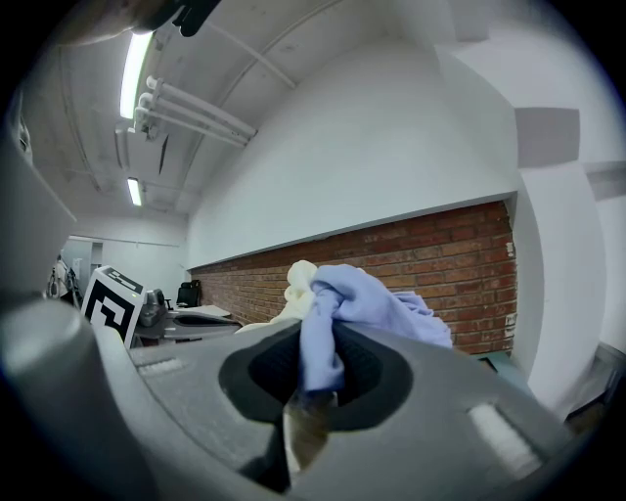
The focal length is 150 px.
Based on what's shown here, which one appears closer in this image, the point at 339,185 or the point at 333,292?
the point at 333,292

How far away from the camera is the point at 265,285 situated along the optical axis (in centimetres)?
122.5

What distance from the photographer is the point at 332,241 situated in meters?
0.88

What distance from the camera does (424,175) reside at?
0.48 m

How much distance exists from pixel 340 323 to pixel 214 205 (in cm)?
247.3

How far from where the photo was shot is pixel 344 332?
0.289ft

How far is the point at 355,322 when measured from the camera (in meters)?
0.09

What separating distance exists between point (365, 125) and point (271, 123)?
1109 millimetres

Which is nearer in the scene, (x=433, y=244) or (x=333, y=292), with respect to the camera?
(x=333, y=292)

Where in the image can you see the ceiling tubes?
(133, 74)

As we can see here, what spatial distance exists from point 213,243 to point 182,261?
2.77m

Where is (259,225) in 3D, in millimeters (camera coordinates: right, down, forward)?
(-445, -164, 1105)

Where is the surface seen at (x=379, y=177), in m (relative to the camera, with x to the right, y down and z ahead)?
(0.278, -0.308, 0.597)

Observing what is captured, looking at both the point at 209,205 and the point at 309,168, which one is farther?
the point at 209,205

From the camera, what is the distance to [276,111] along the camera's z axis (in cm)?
120.9

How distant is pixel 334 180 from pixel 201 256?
2545mm

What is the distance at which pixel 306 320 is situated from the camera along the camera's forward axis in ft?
0.33

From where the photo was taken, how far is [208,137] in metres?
1.55
